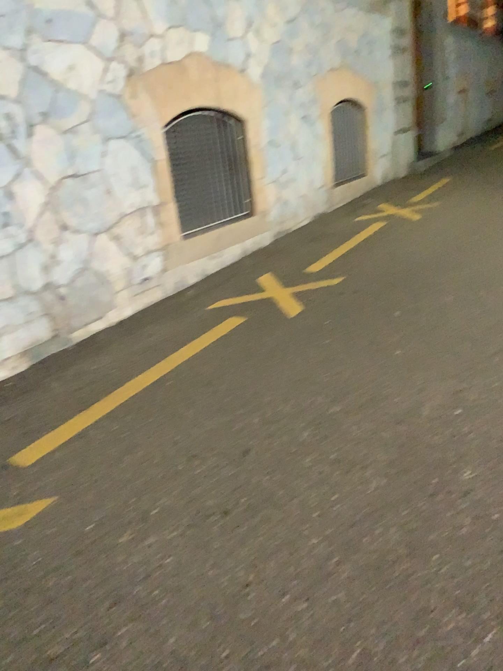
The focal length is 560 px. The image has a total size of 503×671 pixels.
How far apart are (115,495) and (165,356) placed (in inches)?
56.1

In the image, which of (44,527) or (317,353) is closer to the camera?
(44,527)

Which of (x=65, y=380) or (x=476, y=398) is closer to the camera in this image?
(x=476, y=398)

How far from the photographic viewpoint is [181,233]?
191 inches

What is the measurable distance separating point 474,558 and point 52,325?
10.2 feet

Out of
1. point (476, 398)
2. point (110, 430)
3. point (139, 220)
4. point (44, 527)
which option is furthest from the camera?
point (139, 220)

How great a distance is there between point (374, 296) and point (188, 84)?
94.5 inches

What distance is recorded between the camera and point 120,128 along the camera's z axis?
14.1 feet

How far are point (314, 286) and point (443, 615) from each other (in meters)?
3.27

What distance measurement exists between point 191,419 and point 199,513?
0.75 m

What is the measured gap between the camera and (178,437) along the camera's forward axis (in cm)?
269

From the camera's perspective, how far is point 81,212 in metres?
4.05

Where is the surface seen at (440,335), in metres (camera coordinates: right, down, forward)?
(1.16, 0.05, 3.40)

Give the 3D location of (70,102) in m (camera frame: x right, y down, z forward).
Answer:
(-1.26, -1.58, 3.88)

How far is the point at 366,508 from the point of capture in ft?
6.95

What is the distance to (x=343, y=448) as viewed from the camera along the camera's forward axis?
2469 mm

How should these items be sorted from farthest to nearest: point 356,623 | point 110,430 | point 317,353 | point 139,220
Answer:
1. point 139,220
2. point 317,353
3. point 110,430
4. point 356,623

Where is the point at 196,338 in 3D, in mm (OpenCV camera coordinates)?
(-377, 70, 3891)

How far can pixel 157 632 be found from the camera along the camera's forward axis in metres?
1.68

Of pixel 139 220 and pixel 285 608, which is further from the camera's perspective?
pixel 139 220

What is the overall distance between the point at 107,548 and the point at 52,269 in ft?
7.65

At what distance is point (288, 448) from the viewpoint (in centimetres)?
250

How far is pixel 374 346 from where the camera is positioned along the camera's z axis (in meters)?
3.42
